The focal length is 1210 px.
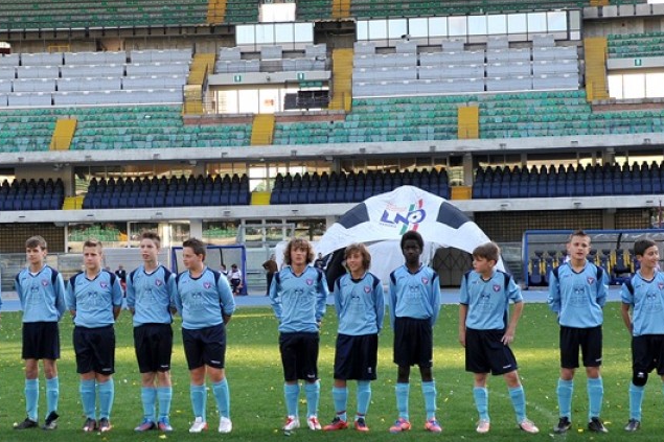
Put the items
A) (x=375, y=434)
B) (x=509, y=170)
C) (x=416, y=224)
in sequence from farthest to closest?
(x=509, y=170) > (x=416, y=224) > (x=375, y=434)

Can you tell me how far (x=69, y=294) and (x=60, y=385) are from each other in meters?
4.40

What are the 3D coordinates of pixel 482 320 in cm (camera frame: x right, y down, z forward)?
(150, 100, 1241)

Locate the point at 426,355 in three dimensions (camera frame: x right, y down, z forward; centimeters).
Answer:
(95, 137, 1249)

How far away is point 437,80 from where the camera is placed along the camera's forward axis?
4727 cm

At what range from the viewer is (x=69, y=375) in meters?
18.1

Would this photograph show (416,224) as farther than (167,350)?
Yes

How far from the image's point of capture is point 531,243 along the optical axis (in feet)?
130

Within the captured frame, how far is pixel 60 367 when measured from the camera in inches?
763

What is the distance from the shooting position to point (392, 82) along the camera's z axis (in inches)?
1867

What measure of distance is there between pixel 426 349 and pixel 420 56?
37.3m

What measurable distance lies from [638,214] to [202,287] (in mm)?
33470

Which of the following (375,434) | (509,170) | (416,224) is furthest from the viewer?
(509,170)

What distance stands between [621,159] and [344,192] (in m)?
9.91

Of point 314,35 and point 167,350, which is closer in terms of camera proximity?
point 167,350

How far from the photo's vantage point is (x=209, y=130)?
44811 mm

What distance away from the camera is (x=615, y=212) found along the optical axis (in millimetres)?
43612

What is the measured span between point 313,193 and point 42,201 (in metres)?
9.88

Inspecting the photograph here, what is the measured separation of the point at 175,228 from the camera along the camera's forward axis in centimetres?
4363

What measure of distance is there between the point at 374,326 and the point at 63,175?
114 ft

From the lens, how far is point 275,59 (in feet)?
159

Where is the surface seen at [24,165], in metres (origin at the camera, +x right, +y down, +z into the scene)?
(-11.60, -2.11, 45.08)

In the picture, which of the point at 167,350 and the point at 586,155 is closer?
the point at 167,350
